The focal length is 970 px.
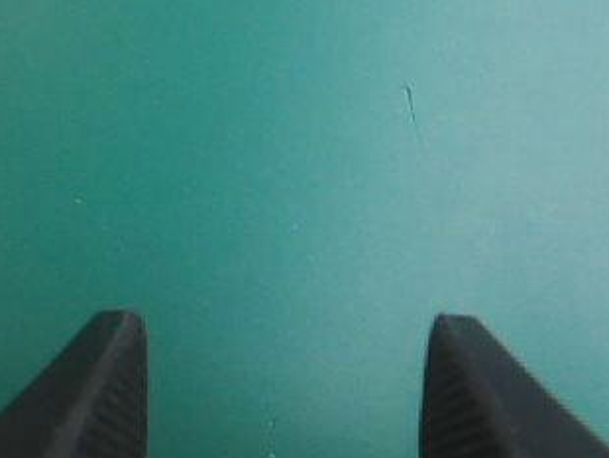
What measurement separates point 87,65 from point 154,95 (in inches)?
1.28

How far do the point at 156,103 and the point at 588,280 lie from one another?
170 millimetres

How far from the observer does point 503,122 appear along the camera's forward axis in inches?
13.33

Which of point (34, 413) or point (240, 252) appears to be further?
point (240, 252)

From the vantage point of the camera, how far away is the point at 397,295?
0.336 m

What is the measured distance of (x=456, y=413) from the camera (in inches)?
4.14

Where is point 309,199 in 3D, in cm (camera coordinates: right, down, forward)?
(0.2, -1.1, 35.0)

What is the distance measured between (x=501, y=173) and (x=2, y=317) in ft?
0.631

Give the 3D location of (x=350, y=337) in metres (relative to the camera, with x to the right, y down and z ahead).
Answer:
(0.016, 0.037, 0.338)

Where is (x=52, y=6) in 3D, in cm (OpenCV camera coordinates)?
(-10.4, -9.1, 39.1)

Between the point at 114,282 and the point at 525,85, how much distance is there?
16.5 cm

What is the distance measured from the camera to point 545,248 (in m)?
0.328

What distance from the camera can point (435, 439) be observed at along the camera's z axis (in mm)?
116

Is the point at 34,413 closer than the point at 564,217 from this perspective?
Yes

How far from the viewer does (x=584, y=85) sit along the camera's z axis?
335 millimetres

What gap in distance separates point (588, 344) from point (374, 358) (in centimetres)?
6.9

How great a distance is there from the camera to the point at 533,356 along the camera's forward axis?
323mm

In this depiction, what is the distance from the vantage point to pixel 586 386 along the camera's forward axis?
318mm

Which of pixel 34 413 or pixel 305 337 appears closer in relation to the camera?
pixel 34 413

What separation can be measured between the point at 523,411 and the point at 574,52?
264 millimetres

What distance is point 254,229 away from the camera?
1.159 ft
